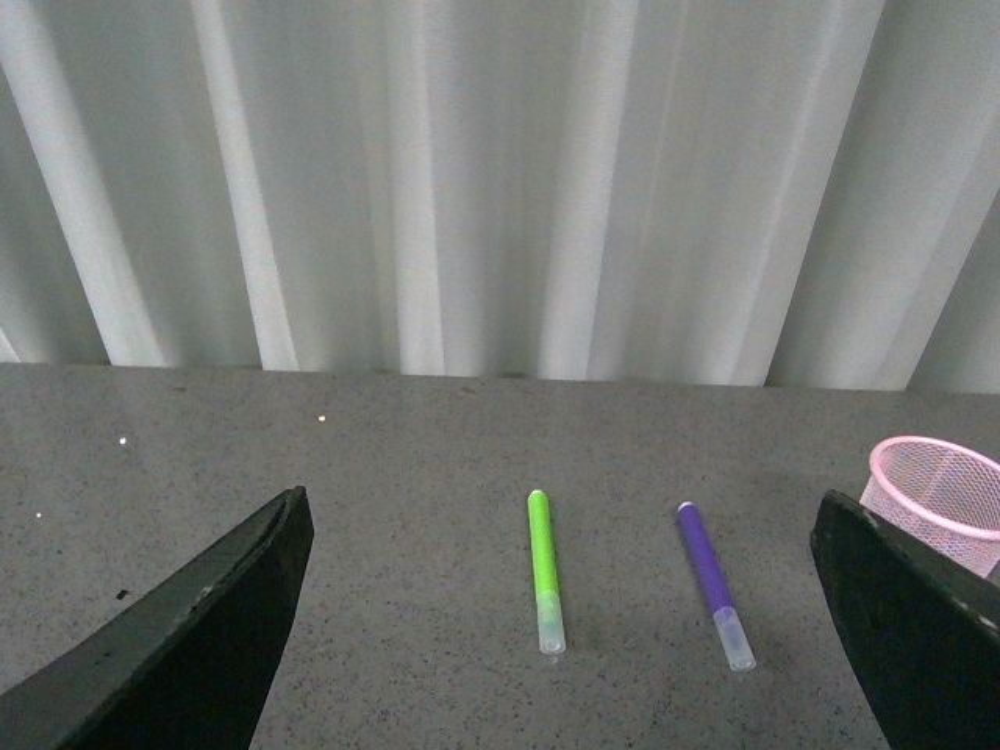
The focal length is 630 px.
- which direction does the purple pen @ (714, 582) need to be dragged to reach the lime-green marker @ (544, 572), right or left?
= left
- Along the gripper's pointing axis, does a displacement of 400 mm leave the fingertips short of the plane level with the purple pen @ (714, 582)? (Y/N)
= N
- Quick check: if the gripper pushes 400 mm straight ahead, do the fingertips go beyond the lime-green marker @ (544, 572)? (Y/N)
= Y
